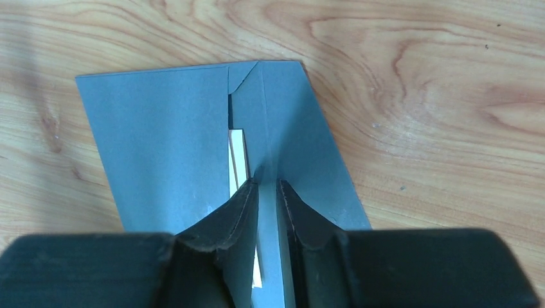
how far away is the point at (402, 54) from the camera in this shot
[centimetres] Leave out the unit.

11.6

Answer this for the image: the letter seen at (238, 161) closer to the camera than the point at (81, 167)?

Yes

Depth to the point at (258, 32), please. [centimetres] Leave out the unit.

12.6

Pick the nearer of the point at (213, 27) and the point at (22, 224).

point at (213, 27)

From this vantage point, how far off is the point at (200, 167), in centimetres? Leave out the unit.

15.7

